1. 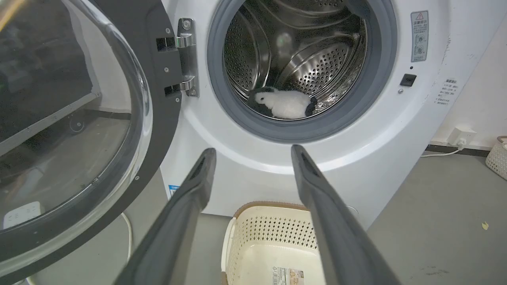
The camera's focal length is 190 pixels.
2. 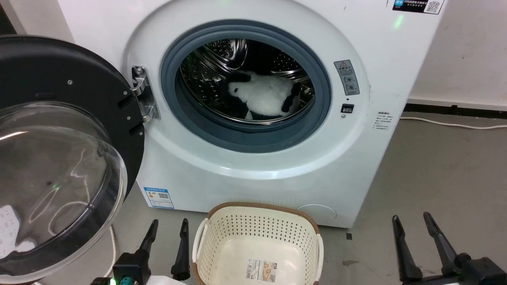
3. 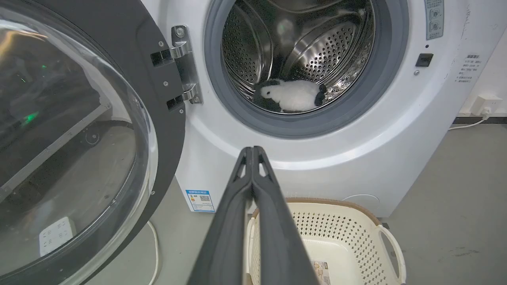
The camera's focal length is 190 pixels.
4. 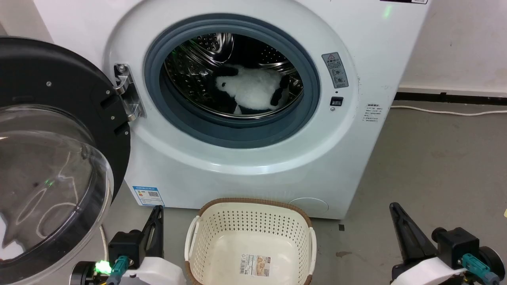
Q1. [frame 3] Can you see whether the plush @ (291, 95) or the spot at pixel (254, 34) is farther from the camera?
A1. spot at pixel (254, 34)

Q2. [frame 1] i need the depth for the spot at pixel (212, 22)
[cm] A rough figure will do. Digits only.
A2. 33

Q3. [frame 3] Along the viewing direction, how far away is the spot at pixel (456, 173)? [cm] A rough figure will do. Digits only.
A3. 70

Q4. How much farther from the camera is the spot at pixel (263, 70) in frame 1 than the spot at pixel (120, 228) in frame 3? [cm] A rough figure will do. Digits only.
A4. 50

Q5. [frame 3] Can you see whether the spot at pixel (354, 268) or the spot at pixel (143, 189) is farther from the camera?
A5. spot at pixel (354, 268)

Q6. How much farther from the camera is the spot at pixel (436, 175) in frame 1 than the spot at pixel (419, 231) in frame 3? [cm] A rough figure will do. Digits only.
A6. 30

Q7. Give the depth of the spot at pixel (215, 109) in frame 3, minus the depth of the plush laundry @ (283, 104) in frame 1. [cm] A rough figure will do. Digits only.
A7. -17

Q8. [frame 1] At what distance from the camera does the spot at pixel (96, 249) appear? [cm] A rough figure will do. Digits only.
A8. 51

